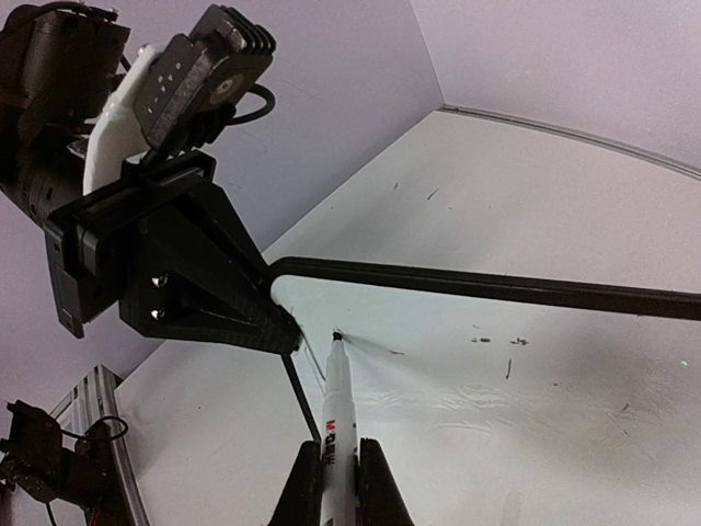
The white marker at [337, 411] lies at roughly 10.9 cm from the camera.
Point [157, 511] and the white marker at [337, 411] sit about 36.7 cm from each other.
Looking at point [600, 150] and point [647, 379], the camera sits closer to point [647, 379].
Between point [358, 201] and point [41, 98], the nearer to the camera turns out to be point [41, 98].
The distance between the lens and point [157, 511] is 31.7 cm.
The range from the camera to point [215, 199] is 16.7 cm.
